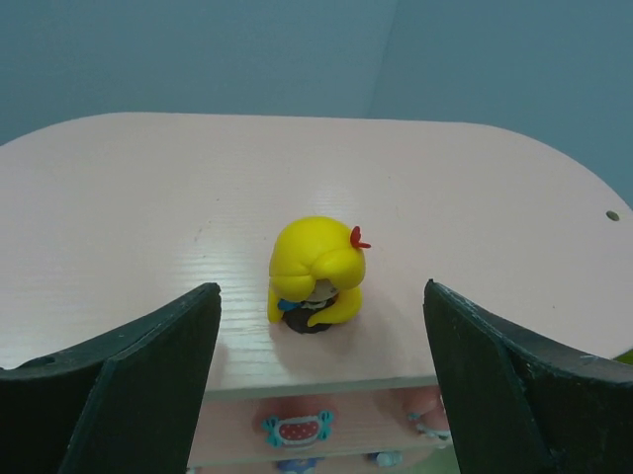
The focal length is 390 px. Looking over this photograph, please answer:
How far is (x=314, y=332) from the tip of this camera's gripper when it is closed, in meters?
0.030

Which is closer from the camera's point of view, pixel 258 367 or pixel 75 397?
pixel 75 397

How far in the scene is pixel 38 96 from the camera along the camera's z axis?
39.7cm

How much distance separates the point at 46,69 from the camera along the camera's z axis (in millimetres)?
386

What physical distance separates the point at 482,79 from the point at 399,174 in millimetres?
382

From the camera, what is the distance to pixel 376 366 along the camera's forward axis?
0.164 meters

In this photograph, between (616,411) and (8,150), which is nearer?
(616,411)

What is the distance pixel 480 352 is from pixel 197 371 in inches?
3.29

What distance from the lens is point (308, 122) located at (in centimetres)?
26.3

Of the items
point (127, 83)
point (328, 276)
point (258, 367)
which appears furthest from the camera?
point (127, 83)

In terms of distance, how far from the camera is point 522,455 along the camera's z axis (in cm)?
7.5

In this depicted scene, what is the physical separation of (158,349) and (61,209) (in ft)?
0.483

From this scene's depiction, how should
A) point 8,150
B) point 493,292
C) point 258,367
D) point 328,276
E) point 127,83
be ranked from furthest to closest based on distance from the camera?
point 127,83, point 8,150, point 493,292, point 258,367, point 328,276

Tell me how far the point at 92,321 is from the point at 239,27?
42.9 cm

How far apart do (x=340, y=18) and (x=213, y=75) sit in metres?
0.204

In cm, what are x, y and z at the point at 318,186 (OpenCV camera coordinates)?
(-0.3, -3.3, 22.7)

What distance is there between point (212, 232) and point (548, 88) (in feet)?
1.512

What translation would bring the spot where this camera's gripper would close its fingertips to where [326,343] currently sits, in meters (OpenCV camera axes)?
(0.002, 0.025, 0.019)

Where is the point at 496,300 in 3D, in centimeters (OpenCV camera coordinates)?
(8.5, 2.9, 19.1)

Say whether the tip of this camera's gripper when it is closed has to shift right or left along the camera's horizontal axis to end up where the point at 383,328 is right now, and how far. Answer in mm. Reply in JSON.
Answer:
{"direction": "right", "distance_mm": 28}

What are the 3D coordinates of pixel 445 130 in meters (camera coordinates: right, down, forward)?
(0.086, -0.080, 0.276)

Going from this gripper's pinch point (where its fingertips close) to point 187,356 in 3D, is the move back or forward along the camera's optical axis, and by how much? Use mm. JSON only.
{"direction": "back", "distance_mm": 37}

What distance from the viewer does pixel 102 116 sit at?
0.807 feet

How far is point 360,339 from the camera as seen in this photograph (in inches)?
6.73

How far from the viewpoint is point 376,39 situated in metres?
0.617

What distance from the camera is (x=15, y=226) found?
0.188 m

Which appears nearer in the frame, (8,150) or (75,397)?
(75,397)
